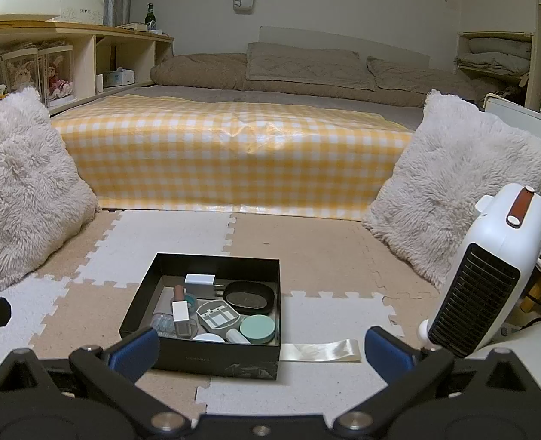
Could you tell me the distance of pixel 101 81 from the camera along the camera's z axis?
109.0 centimetres

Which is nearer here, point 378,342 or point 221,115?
point 378,342

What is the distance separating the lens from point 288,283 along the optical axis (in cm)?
55.4

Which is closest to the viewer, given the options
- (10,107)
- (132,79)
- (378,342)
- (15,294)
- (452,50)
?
(378,342)

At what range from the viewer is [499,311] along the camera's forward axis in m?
0.291

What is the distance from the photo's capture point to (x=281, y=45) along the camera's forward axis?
1.803 metres

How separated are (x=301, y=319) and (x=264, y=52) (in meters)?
1.731

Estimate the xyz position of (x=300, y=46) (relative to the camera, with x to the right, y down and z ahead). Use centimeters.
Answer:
(20.0, -114.9, 188.8)

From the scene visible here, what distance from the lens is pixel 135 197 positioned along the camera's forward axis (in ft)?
2.549

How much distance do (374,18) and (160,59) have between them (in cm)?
142.0

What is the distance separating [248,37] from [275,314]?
6.315 ft

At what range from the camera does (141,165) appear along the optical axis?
71.1 cm

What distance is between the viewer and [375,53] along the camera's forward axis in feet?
6.224

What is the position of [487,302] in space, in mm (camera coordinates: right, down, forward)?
(254, 90, 302)

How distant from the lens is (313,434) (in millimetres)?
49

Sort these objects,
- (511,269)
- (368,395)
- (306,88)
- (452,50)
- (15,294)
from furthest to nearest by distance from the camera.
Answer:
(452,50) > (306,88) > (15,294) > (368,395) > (511,269)

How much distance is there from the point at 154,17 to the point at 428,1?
186.1 centimetres

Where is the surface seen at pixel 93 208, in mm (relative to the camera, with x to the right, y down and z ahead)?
(-441, -37, 714)

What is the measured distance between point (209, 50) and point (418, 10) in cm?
147.0

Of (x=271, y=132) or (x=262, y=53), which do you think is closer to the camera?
(x=271, y=132)

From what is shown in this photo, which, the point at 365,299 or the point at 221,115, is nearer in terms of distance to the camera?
the point at 365,299

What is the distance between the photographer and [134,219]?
2.392ft

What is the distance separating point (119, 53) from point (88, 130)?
1.217 metres
